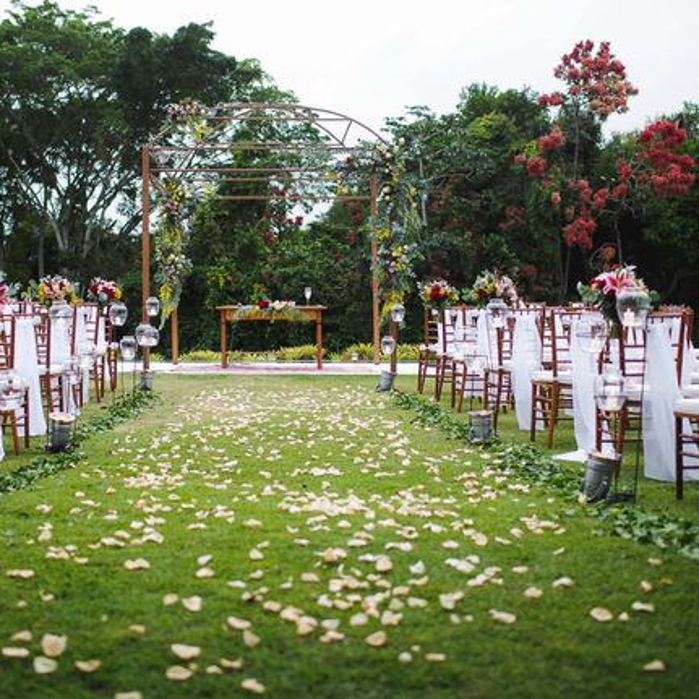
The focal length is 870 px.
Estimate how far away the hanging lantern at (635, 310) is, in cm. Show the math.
Opposite edges: (633, 287), (633, 328)
True size ~ 23.1 cm
Size in pixels = 328 - 287 = 41 px
Distance from the camera = focal length * true size / size in pixels = 870 * 23.1 / 41 = 490.2 cm
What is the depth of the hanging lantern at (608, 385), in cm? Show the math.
Opposite edges: (610, 363), (610, 413)
True size ~ 28.1 cm
Size in pixels = 413 - 363 = 50 px
Distance from the camera = focal length * true size / size in pixels = 870 * 28.1 / 50 = 488.9 cm
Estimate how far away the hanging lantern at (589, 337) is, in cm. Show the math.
Opposite edges: (596, 312), (596, 356)
True size ~ 27.6 cm
Size in pixels = 356 - 312 = 44 px
Distance from the camera = focal length * true size / size in pixels = 870 * 27.6 / 44 = 545.7 cm
